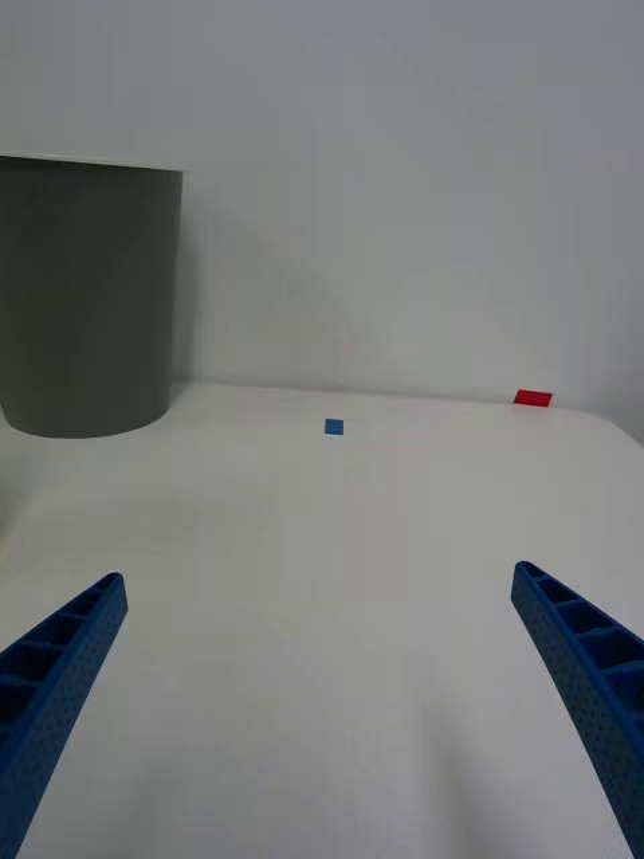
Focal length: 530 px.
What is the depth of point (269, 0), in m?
0.47
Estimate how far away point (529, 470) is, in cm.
49.8
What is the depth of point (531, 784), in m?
0.22
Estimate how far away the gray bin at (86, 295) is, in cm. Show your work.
Physical span ≈ 22.5 cm
Opposite edges: (91, 164), (91, 436)
Span in the image = 436 − 164 = 272 px
Depth = focal length × physical span ÷ span in the image = 530 × 22.5 ÷ 272 = 43.8 cm
